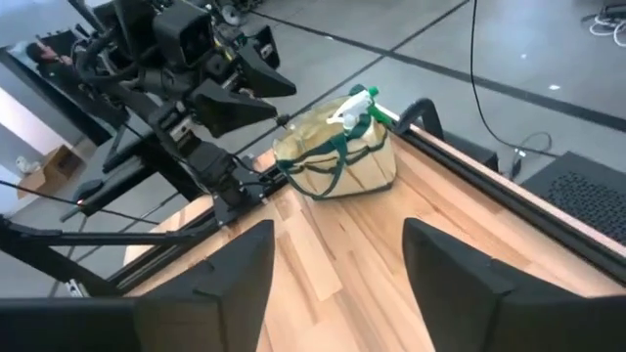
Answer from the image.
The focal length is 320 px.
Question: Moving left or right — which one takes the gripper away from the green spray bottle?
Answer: left

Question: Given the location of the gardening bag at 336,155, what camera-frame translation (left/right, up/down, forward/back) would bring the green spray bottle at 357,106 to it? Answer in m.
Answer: left 0.032; down 0.079; forward 0.003

